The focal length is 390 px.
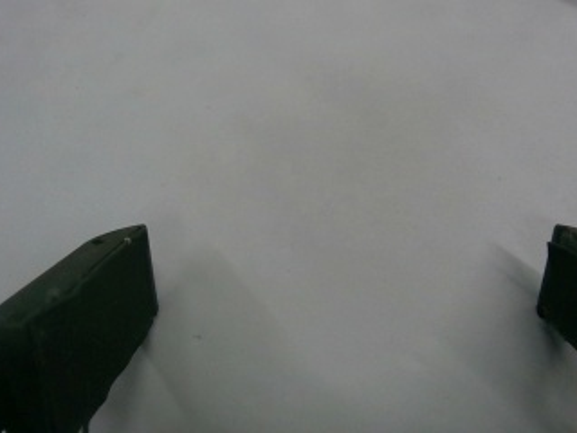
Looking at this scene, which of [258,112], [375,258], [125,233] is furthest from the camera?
[258,112]

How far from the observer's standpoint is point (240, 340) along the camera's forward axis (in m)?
0.093

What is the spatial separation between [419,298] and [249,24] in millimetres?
110

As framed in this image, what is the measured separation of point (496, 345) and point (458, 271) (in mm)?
19

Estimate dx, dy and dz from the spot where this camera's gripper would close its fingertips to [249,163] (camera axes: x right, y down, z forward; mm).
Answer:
(-27, -22, 3)

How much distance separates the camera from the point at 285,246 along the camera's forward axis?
103 millimetres

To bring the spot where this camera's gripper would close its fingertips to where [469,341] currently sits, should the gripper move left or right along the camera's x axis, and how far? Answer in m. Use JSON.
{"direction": "right", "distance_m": 0.027}

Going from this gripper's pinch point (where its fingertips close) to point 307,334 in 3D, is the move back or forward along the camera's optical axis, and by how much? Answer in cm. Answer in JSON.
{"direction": "back", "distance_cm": 1.9}

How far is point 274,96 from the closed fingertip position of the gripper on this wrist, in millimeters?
51

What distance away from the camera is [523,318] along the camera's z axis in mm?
91

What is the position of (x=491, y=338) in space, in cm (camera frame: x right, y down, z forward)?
(4.8, 2.9, 9.0)

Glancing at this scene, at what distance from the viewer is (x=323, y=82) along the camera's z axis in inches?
5.01

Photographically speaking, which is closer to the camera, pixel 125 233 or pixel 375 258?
pixel 125 233

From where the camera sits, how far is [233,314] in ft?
0.315

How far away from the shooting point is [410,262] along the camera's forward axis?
0.326 ft

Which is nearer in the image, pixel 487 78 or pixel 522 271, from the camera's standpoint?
pixel 522 271

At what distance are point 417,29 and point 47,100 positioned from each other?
126mm

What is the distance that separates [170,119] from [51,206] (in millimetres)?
41

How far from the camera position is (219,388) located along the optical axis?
8.9cm

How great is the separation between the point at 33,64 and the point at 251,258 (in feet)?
0.345

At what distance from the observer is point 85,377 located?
0.210 feet

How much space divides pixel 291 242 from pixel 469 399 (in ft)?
0.182

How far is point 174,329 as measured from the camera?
9.6 centimetres

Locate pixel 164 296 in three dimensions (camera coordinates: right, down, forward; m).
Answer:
(-0.030, 0.020, 0.099)

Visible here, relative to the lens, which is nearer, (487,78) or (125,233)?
(125,233)

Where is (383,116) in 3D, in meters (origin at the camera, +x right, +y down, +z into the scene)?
(0.029, -0.031, 0.120)

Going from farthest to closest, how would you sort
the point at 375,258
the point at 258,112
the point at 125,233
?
the point at 258,112 → the point at 375,258 → the point at 125,233
